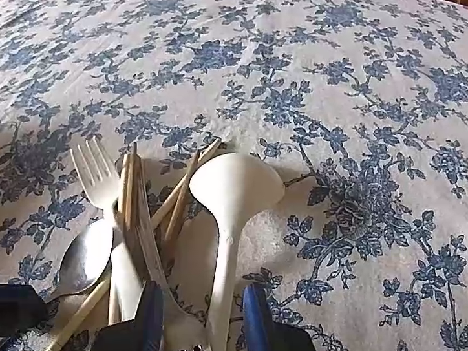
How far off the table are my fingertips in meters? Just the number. 0.056
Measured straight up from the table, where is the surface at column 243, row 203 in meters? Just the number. 0.022
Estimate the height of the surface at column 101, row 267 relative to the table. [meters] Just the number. 0.000
